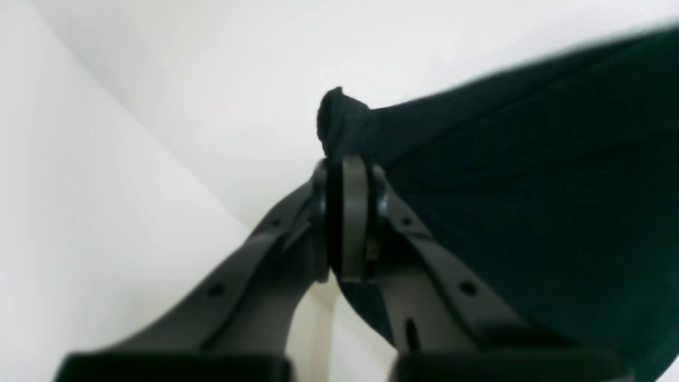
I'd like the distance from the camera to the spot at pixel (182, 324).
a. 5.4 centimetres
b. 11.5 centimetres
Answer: a
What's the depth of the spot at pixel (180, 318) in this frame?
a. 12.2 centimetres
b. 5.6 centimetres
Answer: b
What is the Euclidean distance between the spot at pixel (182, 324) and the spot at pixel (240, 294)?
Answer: 1.1 centimetres.
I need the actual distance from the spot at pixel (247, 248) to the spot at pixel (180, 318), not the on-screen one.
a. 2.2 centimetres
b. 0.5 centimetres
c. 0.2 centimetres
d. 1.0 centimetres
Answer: a
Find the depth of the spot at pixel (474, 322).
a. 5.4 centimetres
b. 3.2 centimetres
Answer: a
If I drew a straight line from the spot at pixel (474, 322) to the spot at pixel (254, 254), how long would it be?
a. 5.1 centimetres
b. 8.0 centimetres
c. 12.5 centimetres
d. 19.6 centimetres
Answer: a
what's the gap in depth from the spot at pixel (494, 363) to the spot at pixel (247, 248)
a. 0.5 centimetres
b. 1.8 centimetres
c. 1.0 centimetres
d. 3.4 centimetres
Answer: d
